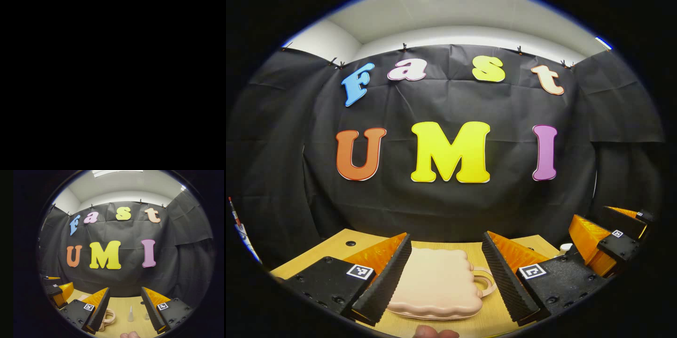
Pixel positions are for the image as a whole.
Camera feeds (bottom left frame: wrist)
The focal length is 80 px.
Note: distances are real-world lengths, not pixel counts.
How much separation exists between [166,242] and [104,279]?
910 mm

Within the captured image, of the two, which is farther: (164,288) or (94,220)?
(94,220)

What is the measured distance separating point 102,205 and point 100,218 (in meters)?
0.283

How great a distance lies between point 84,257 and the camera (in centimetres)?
94.4

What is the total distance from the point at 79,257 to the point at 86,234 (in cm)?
35.2

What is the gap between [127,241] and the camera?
32.52 inches

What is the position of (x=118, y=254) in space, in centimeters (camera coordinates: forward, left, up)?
(83.0, -6.9, 0.0)

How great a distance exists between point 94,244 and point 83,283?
60.3 centimetres

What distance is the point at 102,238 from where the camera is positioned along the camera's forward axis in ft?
2.909

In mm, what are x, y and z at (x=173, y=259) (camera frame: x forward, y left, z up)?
(714, -745, -53)

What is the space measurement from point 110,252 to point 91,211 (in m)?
0.836

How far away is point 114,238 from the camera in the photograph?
0.861 m

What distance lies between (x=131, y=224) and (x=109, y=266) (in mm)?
620

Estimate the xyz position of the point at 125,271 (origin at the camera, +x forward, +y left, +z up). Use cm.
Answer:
(79.6, -14.8, -21.0)

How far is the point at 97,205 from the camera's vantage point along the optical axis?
0.983 meters

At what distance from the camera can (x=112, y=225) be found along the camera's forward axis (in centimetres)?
89.7

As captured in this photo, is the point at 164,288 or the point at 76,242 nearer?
the point at 164,288

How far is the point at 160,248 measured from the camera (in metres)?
0.762

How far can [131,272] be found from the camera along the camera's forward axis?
78.3 cm

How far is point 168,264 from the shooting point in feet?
2.379
